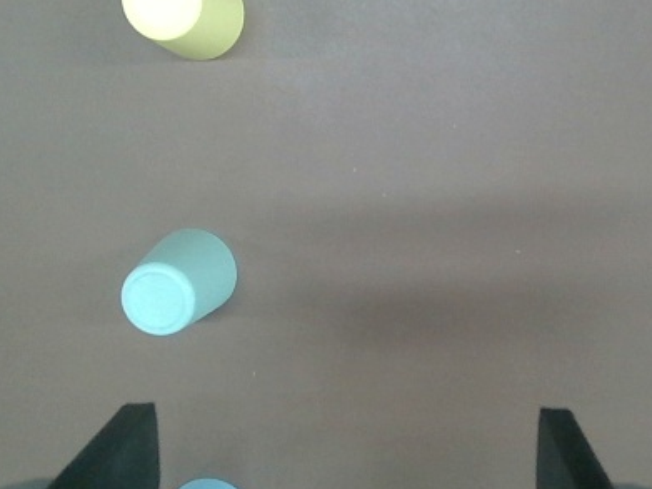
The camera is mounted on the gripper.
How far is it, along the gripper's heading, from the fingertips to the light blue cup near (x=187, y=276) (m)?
0.316 meters

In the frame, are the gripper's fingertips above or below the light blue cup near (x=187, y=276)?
below

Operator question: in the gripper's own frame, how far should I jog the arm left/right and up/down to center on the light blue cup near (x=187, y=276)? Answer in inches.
left by 5.6 inches, down by 1.7 inches

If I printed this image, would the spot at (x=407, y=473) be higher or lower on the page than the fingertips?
lower

